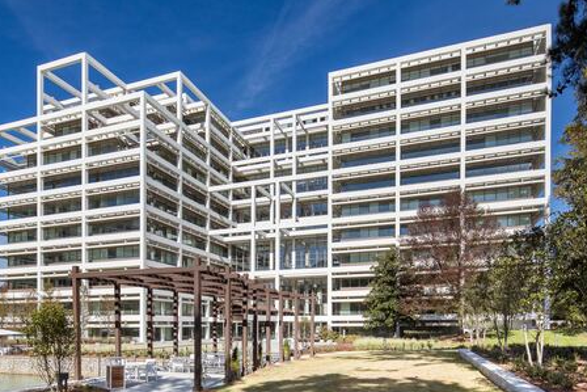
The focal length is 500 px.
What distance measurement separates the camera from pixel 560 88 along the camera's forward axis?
42.0ft

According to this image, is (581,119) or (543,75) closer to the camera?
(581,119)

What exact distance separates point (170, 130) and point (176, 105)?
3.51m

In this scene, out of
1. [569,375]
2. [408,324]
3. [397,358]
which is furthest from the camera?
[408,324]

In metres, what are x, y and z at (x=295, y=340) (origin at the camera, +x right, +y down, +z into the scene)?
(0.10, 8.26, 28.11)

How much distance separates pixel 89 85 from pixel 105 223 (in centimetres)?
1631

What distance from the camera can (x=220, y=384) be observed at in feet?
56.1

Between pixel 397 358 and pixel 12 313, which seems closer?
pixel 397 358

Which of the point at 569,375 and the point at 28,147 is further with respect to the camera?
the point at 28,147

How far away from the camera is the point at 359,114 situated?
65744 mm

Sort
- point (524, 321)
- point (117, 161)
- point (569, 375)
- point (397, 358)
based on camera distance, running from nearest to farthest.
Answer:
point (569, 375), point (524, 321), point (397, 358), point (117, 161)

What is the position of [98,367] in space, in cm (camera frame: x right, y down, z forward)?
(-951, 838, 2364)

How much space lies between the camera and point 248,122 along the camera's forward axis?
77.6 m

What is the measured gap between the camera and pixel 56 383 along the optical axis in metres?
14.7

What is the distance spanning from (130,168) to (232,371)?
44870 millimetres

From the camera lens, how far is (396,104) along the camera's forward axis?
62.6 meters

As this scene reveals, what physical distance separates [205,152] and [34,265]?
85.3 ft

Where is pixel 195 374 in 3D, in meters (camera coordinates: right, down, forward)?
(-3.19, 5.82, 15.90)

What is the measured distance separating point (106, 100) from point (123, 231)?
14813 mm

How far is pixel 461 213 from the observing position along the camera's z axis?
46.0 meters

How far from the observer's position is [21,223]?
2376 inches

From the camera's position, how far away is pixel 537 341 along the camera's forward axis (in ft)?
56.6

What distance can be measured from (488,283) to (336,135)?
44.5 meters
